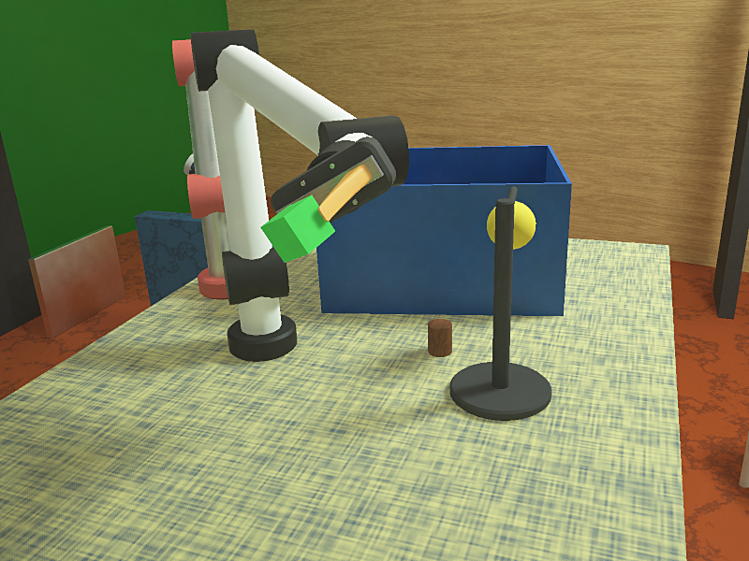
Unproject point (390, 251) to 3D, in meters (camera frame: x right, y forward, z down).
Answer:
(0.026, 1.114, -0.046)

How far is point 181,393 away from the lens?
94.6 centimetres

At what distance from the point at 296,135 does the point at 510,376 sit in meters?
0.420

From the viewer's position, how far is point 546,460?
77.3 centimetres

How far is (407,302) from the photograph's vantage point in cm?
114.4

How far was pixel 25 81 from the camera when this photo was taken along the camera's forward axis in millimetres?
4007

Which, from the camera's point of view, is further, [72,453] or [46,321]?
[46,321]

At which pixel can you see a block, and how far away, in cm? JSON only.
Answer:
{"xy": [298, 229], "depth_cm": 53.5}

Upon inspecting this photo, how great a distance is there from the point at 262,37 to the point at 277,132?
2.225 feet

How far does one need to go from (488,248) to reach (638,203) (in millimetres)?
3028

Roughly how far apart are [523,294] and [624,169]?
298.0cm

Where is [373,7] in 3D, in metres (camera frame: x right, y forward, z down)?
(-0.009, 4.377, -1.738)

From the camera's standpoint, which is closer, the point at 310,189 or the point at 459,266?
the point at 310,189

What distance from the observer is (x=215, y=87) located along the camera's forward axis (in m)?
0.954

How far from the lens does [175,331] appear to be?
1131mm

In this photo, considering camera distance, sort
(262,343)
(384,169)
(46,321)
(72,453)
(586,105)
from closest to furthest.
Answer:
1. (384,169)
2. (72,453)
3. (262,343)
4. (46,321)
5. (586,105)

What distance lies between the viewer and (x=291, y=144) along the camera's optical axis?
5.167 m

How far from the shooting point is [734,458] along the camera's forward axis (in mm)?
2180
